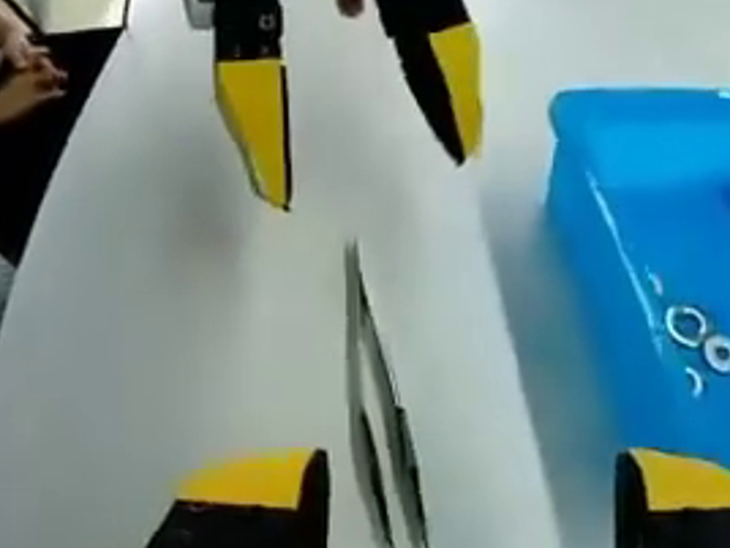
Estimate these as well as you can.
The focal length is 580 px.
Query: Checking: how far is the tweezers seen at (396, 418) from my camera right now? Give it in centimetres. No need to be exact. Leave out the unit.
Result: 19
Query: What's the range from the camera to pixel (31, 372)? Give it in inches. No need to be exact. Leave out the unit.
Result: 8
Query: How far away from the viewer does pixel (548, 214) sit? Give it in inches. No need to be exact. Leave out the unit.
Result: 9
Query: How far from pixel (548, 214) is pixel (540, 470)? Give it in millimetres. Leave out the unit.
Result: 111
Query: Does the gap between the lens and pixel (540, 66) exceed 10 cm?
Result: Yes
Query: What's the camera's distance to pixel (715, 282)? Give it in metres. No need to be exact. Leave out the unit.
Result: 0.21
